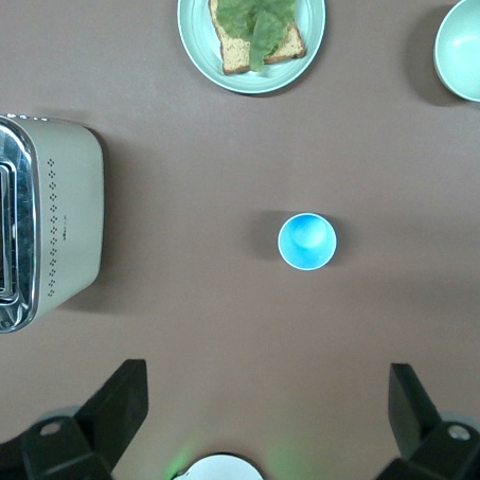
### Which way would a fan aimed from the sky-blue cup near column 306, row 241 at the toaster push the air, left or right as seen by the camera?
left

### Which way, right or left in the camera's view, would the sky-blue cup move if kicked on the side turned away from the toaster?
left

